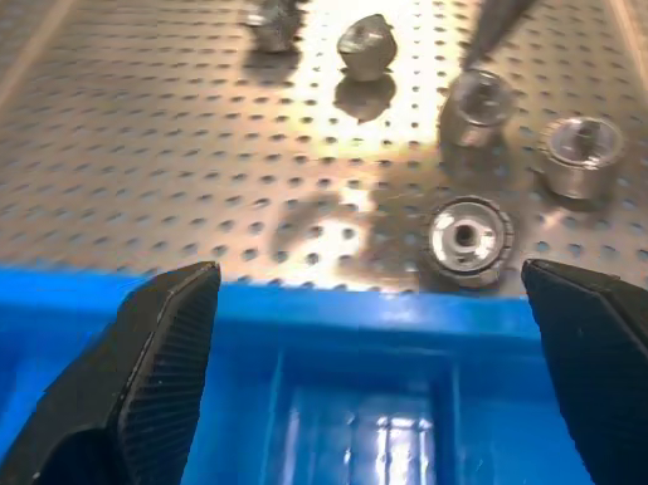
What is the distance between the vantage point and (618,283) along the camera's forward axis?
81 millimetres

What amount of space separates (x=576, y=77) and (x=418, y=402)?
0.232m

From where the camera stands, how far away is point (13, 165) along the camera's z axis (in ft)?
0.918

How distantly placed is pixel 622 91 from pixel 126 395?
0.324 m

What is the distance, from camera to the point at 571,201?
0.242m

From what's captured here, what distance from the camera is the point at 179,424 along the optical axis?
0.248 feet

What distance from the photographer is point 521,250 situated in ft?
0.743

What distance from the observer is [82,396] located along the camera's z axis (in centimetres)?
6.1

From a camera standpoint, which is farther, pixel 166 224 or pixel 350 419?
pixel 166 224

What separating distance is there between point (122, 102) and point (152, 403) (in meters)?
0.283

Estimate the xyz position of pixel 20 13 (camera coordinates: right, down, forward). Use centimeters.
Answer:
(-22.0, -16.7, 34.8)

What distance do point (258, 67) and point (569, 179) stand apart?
19.8cm

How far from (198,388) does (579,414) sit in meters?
0.064

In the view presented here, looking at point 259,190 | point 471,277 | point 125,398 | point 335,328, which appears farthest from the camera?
point 259,190

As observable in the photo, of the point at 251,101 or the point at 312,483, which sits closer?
the point at 312,483

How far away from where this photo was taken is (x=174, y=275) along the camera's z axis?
90mm

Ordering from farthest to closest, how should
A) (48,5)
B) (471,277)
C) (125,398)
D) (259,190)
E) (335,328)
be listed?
(48,5)
(259,190)
(471,277)
(335,328)
(125,398)

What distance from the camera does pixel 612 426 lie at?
2.90 inches

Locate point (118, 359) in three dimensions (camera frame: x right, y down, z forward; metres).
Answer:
(-0.028, 0.016, 0.066)

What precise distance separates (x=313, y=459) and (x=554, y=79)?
25.7cm

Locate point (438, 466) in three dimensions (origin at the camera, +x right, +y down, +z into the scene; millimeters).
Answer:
(38, 75, 164)

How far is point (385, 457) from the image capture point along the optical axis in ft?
0.553

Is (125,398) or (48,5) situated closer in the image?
(125,398)
